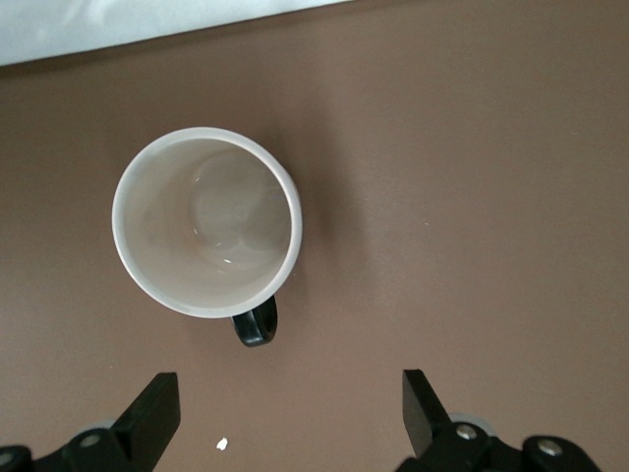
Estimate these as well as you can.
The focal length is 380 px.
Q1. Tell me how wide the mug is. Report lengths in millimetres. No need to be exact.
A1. 96

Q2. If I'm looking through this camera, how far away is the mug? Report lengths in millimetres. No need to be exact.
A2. 274

